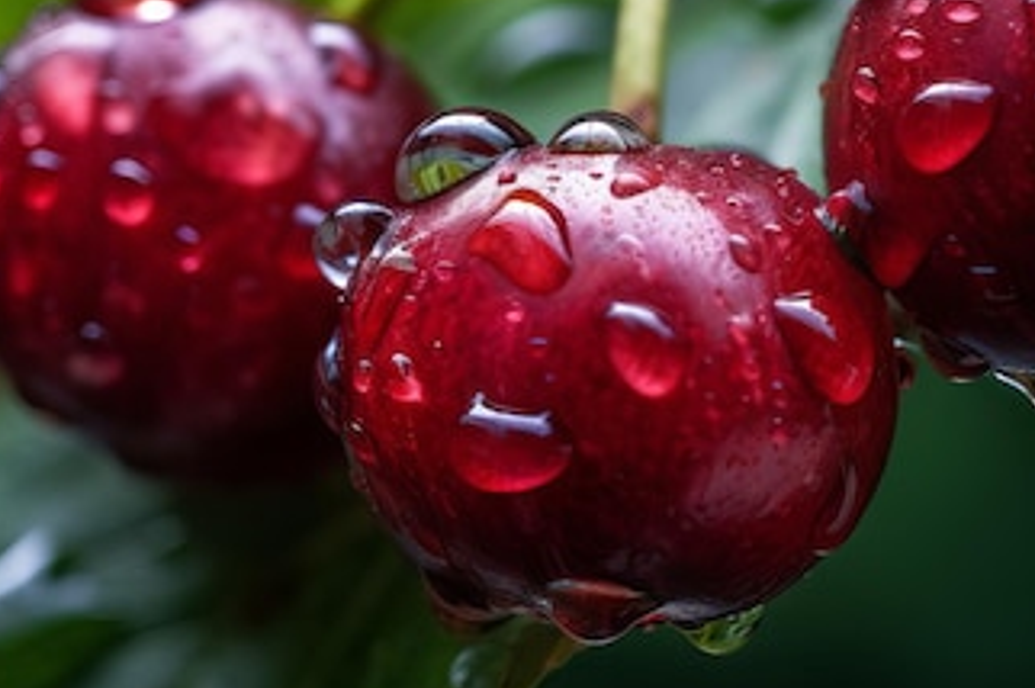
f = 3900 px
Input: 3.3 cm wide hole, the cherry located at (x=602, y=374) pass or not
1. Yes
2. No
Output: 1
